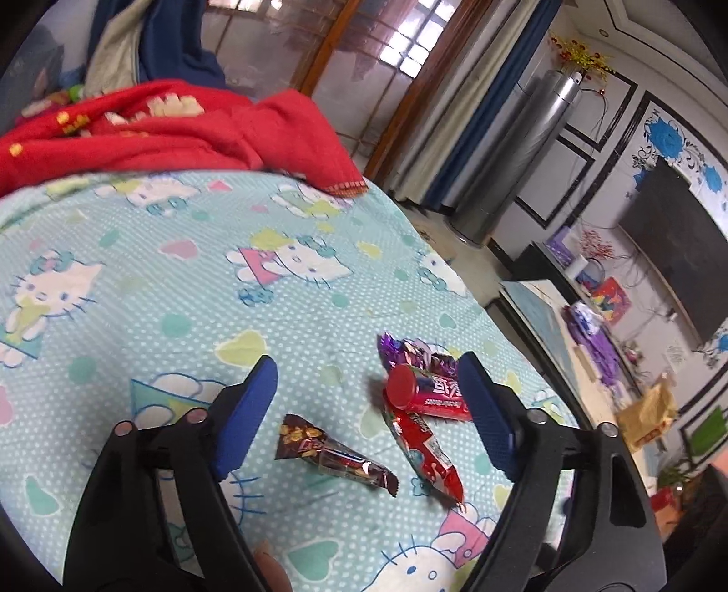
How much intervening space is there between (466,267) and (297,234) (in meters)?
1.817

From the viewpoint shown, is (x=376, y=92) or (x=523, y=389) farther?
(x=376, y=92)

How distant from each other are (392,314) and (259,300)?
0.423ft

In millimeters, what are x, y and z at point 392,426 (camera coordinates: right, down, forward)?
(21, 97, 184)

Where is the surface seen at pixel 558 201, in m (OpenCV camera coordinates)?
(1.646, -0.747, 1.867)

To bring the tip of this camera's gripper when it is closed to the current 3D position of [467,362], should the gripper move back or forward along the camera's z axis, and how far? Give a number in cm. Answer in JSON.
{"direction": "back", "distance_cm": 2.7}

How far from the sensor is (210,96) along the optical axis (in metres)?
0.323

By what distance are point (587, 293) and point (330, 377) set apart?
2241 millimetres

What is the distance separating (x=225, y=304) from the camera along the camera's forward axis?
0.192 metres

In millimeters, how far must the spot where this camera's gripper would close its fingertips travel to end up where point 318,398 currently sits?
67

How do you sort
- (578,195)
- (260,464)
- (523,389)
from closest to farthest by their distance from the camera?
(260,464)
(523,389)
(578,195)

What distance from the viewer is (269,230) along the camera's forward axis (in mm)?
284

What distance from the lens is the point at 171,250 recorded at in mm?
199

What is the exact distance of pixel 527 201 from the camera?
2.085m

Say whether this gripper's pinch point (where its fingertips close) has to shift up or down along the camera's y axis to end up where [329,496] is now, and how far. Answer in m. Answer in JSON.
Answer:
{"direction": "down", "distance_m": 0.085}

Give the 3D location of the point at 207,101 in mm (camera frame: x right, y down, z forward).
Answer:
(-248, -300, 318)

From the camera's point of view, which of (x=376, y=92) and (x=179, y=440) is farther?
(x=376, y=92)

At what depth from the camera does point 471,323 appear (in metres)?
0.329

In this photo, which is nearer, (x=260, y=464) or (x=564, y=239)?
(x=260, y=464)

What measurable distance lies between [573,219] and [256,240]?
245.4cm

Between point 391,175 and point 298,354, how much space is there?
2.041m

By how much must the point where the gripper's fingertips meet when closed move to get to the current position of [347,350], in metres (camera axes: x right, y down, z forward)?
(-0.012, 0.013, 0.090)

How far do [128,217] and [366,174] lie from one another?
205.5cm

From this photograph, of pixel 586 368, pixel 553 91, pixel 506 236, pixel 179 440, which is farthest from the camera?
pixel 506 236

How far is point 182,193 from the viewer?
25.4cm

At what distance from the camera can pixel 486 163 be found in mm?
2141

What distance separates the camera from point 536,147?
1708 millimetres
